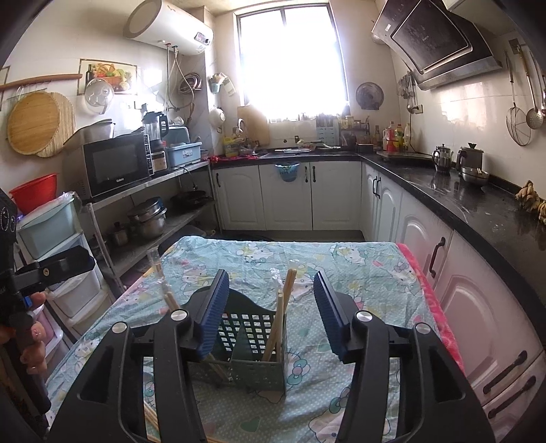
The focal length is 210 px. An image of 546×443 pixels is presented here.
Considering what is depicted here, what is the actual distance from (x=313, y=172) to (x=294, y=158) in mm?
181

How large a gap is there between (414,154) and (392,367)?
130.2 cm

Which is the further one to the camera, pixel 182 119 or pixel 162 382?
pixel 182 119

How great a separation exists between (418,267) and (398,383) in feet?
1.12

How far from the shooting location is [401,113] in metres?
1.56

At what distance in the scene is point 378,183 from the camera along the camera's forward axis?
3.567 ft

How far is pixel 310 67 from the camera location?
1732 millimetres

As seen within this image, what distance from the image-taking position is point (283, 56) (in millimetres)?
1739

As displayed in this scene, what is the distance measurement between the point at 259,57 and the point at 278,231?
1.95 m

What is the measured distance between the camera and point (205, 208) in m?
1.67

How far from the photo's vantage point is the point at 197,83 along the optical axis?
1.61m

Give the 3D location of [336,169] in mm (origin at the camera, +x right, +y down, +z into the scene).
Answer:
(498, -421, 1523)

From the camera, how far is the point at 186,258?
0.63 meters

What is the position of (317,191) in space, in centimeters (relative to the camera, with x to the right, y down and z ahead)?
(36.6, -25.9, 163.1)

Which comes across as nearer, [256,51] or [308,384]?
[308,384]

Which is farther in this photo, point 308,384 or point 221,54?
point 221,54

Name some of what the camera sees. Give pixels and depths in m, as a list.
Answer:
- pale blue cartoon-print cloth (358, 262): 0.513 m
- basket (246, 341): 0.270 m

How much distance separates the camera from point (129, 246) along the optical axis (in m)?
1.05
